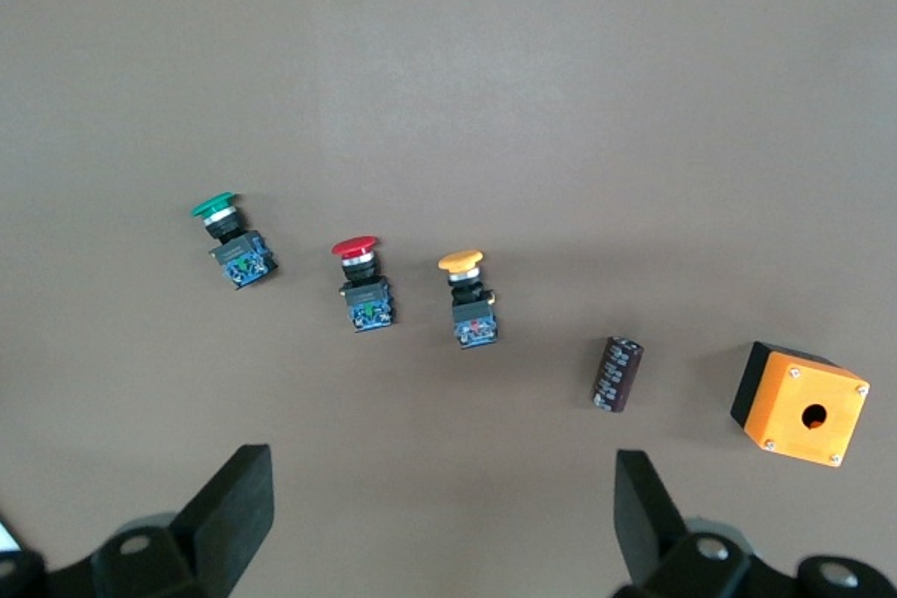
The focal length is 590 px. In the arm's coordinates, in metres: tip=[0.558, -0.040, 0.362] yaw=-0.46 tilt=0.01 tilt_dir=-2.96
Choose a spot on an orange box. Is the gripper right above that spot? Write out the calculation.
Orange box: pixel (803, 406)
Going straight down, the gripper lands at: (475, 271)
Gap right in the image ≈ 0.271 m
Gap up in the image ≈ -0.111 m
Image right, in the arm's axes = (cos(yaw), sin(yaw)) = (cos(-0.46), sin(-0.46)) = (0.896, -0.444)
Image up, in the arm's axes = (-sin(yaw), cos(yaw)) = (0.444, 0.896)
Move = gap right * image right + gap up * image up = 0.271 * (0.896, -0.444) + (-0.111) * (0.444, 0.896) = (0.194, -0.220) m
Goal = tip + move = (0.558, -0.040) + (0.194, -0.220) = (0.752, -0.260) m
Length of the move = sqrt(0.194^2 + (-0.220)^2) = 0.293 m
Lined up (within 0.02 m)? 0.293 >= 0.02, so no
